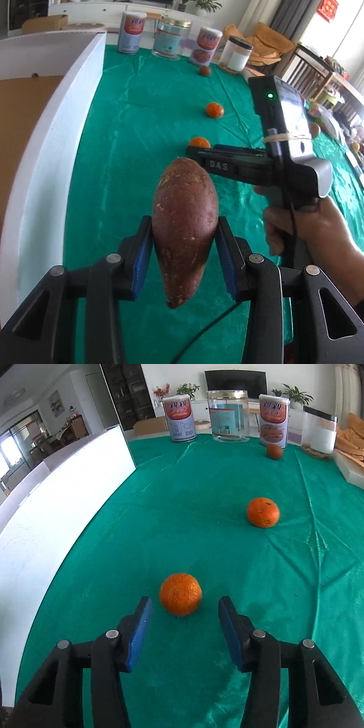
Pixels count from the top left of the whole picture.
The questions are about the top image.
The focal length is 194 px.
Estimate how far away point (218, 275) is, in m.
0.192
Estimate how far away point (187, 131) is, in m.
0.315
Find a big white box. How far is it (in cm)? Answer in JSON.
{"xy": [54, 139], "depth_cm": 13.4}
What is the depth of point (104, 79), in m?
0.341
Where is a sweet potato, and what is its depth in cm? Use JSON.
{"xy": [184, 231], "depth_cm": 9.3}
